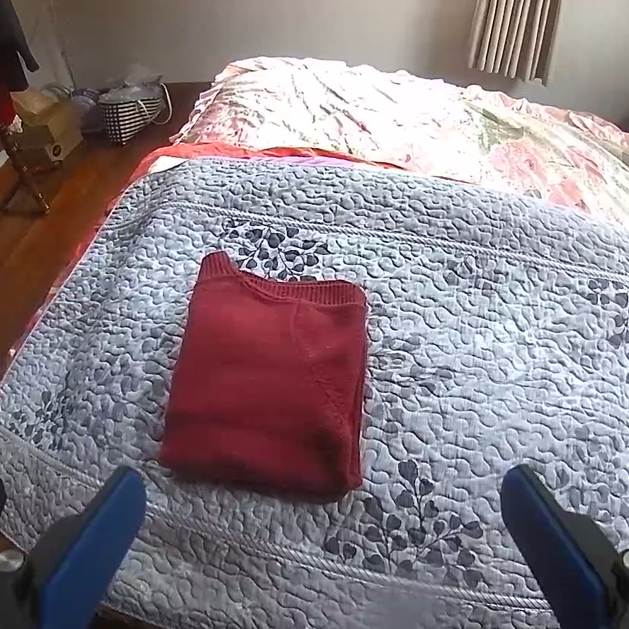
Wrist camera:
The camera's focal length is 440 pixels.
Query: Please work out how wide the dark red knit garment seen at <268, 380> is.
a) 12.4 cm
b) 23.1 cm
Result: b
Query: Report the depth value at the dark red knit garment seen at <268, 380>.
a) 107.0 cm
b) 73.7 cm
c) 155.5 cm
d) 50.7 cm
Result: d
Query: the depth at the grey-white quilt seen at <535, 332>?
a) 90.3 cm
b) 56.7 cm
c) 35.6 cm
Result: b
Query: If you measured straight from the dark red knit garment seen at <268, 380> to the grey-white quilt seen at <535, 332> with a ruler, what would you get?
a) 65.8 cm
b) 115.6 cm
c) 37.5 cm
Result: c
